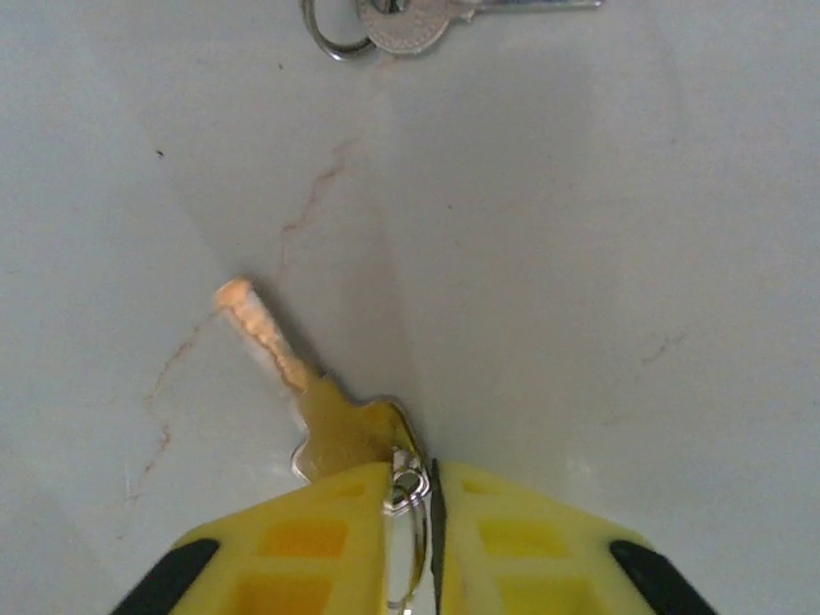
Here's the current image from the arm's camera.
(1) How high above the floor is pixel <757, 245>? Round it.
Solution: around 0 cm
